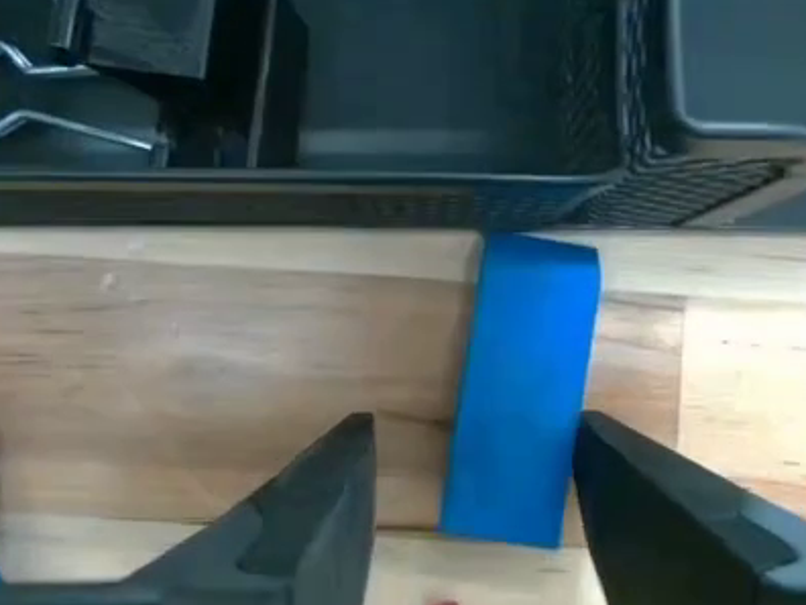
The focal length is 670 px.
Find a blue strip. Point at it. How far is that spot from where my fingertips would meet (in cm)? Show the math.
Where the fingertips would meet: pixel (482, 436), depth ~ 10.9 cm
Blue strip: pixel (522, 388), depth ~ 10.6 cm
Forward = object depth - fingertip depth = 10.6 - 10.9 = -0.3 cm
Right of the fingertips ~ 0.6 cm
Down from the fingertips ~ -0.8 cm
Distance = sqrt(forward**2 + right**2 + down**2) = sqrt((-0.3)**2 + 0.6**2 + (-0.8)**2) = 1.0 cm
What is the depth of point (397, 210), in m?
0.094
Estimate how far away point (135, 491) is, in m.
0.110
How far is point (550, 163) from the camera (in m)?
0.113
